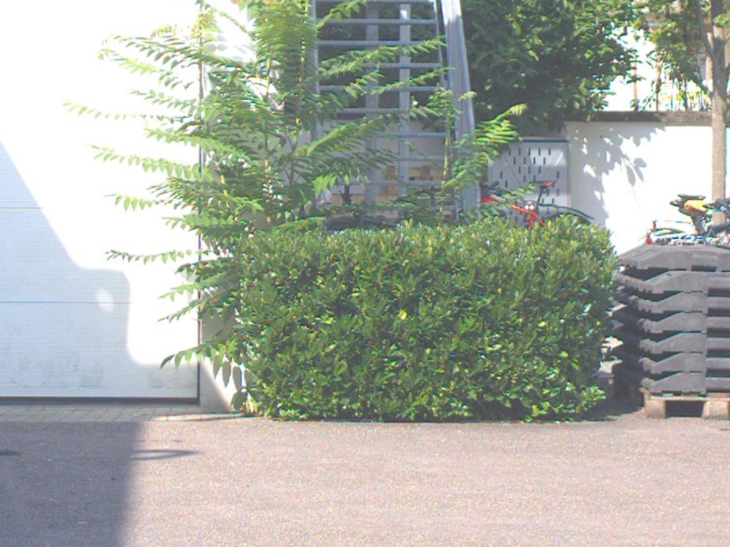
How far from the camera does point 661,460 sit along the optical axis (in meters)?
14.4

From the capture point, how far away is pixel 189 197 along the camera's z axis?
18194 millimetres

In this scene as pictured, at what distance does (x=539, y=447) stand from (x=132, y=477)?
8.76 feet

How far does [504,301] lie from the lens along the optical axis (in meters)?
15.7

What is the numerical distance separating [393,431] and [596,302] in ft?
4.72

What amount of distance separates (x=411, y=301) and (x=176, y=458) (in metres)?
2.26

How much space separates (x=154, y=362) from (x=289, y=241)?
2635 millimetres

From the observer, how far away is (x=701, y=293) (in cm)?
1620

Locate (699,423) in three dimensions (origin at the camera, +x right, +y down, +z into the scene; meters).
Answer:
(1.91, 0.86, 16.30)

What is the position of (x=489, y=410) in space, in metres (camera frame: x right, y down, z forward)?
(0.69, 0.76, 15.84)

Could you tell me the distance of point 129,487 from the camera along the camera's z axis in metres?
12.6

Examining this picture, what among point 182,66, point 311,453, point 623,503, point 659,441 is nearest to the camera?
point 623,503

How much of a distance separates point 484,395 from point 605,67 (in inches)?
534

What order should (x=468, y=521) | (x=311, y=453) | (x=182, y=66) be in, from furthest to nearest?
(x=182, y=66)
(x=311, y=453)
(x=468, y=521)

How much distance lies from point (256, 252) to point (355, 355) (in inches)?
53.7

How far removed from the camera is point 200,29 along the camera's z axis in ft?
59.8

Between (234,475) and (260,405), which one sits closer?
(234,475)

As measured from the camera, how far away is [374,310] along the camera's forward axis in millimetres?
15759

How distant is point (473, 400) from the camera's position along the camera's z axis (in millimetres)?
15741

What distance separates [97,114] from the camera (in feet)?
60.1

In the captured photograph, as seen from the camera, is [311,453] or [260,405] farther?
[260,405]

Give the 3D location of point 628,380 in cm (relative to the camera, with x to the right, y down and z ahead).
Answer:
(166, 67, 1794)

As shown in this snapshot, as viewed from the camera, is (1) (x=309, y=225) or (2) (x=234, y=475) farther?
(1) (x=309, y=225)
